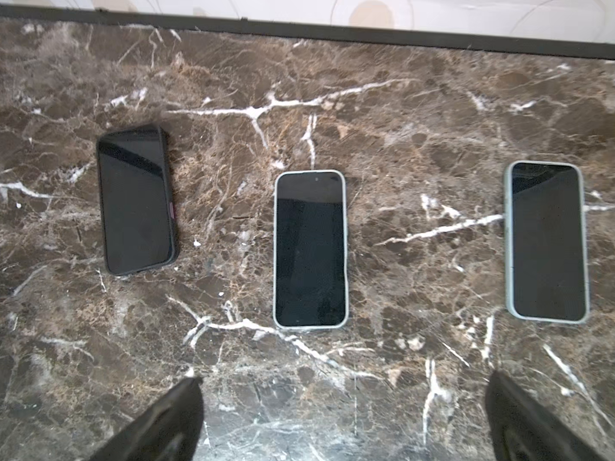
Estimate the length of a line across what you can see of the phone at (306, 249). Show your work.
True size: about 7.4 cm
Edge pixels: (273, 249), (346, 249)
Size in the image = 346 - 273 = 73 px
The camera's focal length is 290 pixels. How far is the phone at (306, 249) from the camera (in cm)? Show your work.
Depth = focal length * true size / size in the image = 290 * 7.4 / 73 = 29.4 cm
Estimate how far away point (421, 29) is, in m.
0.37
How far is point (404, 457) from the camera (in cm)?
26.5
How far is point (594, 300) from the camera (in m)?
0.29
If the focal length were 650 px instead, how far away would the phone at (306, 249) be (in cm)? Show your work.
Depth = focal length * true size / size in the image = 650 * 7.4 / 73 = 65.9 cm
